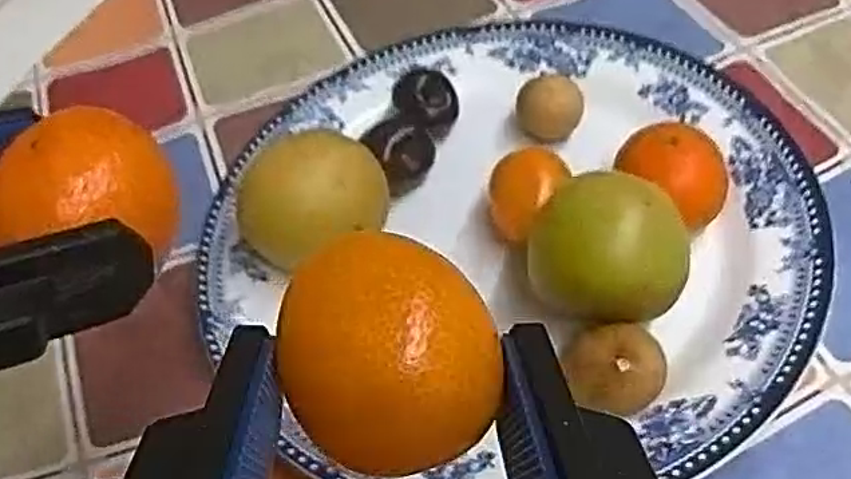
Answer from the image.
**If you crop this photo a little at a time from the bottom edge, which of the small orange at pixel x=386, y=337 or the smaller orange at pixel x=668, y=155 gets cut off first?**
the small orange

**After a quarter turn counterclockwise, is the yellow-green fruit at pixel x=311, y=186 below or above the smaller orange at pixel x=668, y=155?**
below

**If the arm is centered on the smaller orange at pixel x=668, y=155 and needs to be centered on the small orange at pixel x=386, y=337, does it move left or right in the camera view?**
left

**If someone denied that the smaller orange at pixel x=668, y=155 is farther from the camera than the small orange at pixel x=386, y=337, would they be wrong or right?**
wrong

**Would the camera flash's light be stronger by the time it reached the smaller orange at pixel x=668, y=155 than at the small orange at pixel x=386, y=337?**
no

